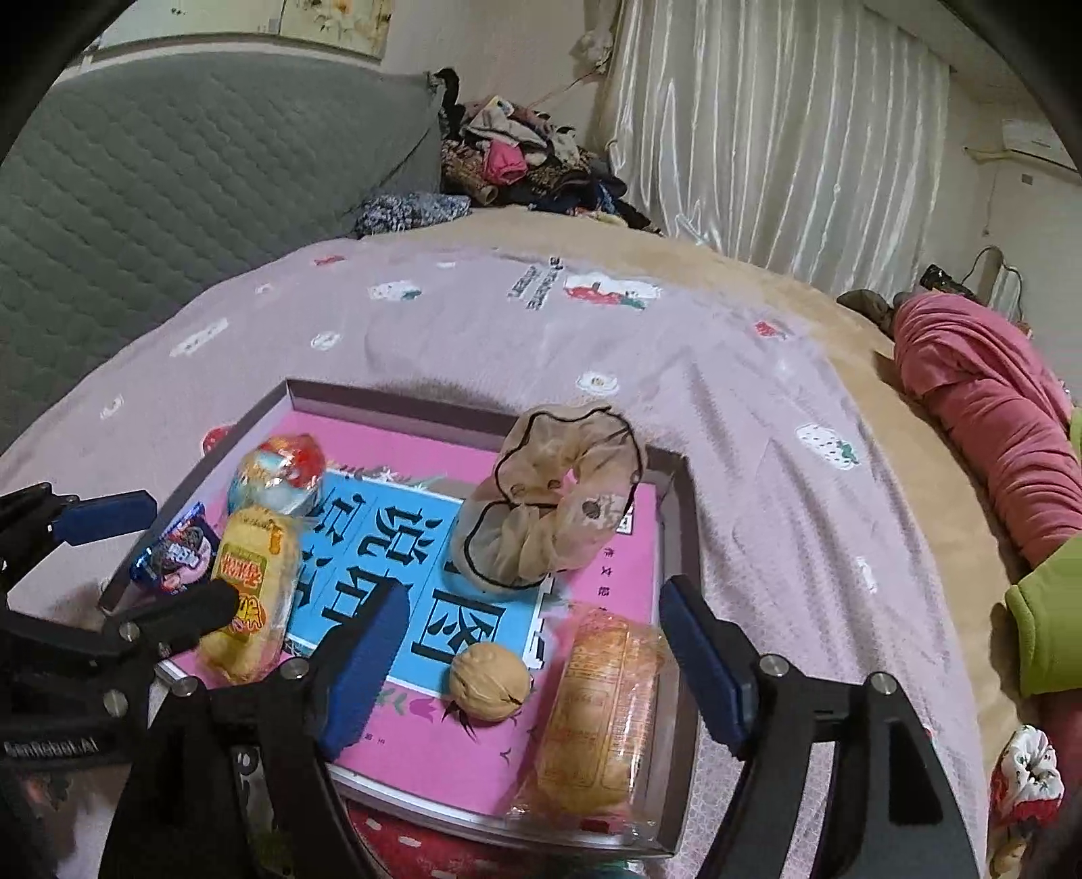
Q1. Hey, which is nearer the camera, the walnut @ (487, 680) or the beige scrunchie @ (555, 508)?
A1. the walnut

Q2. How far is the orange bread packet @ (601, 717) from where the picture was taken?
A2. 13.7 cm

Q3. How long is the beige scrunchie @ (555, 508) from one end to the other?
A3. 11.1 cm

